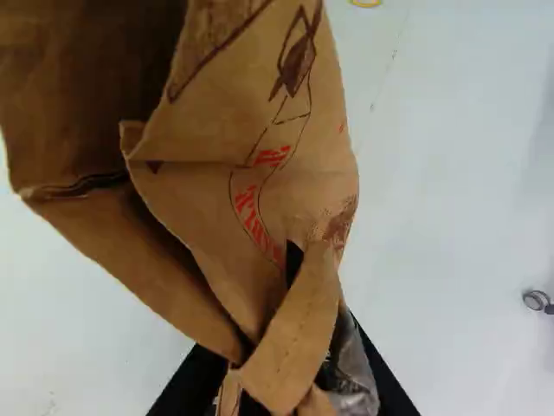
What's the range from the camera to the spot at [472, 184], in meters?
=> Roughly 0.765m from the viewpoint.
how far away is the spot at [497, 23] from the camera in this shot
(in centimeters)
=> Looks like 78.3cm.
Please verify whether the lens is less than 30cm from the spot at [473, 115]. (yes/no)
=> no
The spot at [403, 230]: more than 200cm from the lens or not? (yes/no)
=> no
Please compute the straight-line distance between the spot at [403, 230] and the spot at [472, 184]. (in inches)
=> It's about 12.5in.
